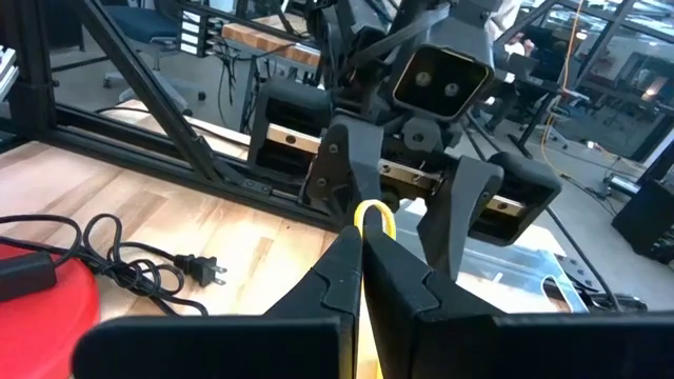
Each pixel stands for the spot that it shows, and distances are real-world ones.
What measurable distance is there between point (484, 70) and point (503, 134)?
446.8cm

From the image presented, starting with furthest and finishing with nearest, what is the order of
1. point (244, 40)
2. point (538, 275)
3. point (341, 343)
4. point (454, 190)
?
1. point (244, 40)
2. point (538, 275)
3. point (454, 190)
4. point (341, 343)

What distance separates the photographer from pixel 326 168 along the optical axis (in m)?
0.19

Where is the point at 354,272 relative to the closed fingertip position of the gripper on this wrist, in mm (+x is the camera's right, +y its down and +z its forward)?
(-6, 0, -35)

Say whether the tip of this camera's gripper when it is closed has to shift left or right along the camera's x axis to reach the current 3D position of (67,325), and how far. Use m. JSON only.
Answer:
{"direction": "left", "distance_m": 0.189}

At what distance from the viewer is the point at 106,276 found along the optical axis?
27.8cm

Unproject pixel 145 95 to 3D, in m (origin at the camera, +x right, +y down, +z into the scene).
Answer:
(-0.206, -0.100, 0.372)

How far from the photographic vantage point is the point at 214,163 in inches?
16.13

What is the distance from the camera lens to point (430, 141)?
20.5 centimetres

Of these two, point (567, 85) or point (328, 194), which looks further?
point (567, 85)

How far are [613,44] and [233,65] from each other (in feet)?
15.17

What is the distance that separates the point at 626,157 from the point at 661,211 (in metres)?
2.37

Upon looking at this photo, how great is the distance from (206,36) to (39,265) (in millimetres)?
1448

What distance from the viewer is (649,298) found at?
2.06m

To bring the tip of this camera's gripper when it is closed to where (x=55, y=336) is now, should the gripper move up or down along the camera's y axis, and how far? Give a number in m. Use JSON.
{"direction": "down", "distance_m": 0.078}

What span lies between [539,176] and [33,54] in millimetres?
496

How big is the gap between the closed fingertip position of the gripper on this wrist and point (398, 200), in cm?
11.4

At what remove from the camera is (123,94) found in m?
2.43

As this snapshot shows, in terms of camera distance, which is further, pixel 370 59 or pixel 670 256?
pixel 670 256

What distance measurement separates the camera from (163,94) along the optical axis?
38.0 centimetres

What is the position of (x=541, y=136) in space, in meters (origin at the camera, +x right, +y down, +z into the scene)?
(2.599, -0.637, 4.267)

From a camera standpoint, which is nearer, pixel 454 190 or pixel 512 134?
pixel 454 190

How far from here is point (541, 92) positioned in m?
3.79

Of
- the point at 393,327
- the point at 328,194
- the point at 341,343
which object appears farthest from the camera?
the point at 328,194

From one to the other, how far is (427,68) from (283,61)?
1.28m

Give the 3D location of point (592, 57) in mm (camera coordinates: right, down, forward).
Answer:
(2992, -1505, 3932)

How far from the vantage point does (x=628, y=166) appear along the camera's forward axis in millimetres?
4232
